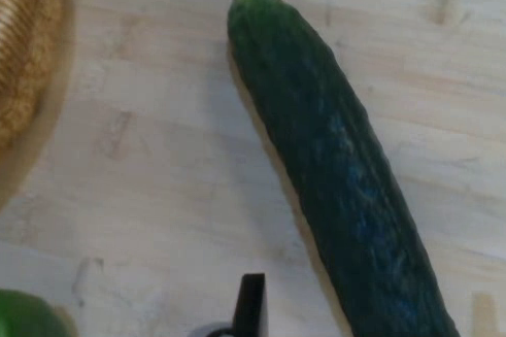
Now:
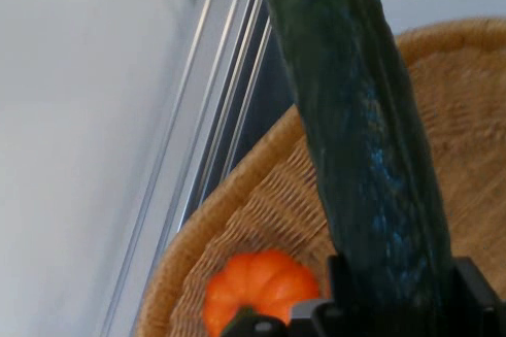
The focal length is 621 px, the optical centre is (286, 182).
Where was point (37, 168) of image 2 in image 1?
out of view
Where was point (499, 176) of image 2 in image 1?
out of view
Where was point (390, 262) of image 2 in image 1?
moved
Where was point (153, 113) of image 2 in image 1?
out of view
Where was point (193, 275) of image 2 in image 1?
out of view
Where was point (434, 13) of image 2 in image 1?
out of view
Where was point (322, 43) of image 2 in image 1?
moved
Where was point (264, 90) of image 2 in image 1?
out of view
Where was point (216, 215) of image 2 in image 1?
out of view
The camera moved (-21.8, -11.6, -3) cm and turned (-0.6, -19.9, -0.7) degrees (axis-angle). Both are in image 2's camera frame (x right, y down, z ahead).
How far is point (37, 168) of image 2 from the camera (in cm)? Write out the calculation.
Match in image 1: out of view, so can't triangulate
Depth ≈ 46.2 cm
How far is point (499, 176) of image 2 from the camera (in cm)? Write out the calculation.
Match in image 1: out of view, so can't triangulate
Depth ≈ 40.0 cm
